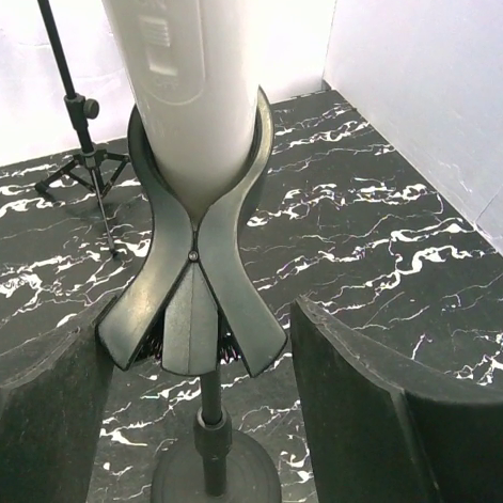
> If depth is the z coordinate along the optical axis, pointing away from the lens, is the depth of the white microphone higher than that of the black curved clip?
no
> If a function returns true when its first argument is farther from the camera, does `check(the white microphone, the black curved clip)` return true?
no
